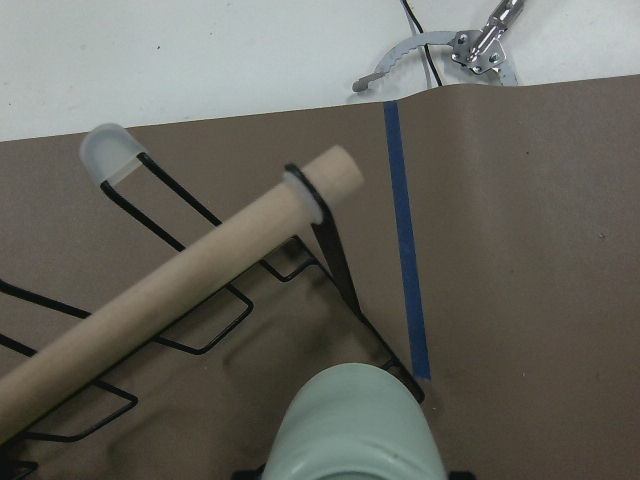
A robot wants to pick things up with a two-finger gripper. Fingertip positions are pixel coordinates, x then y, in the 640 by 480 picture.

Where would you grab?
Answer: [[223, 296], [262, 315]]

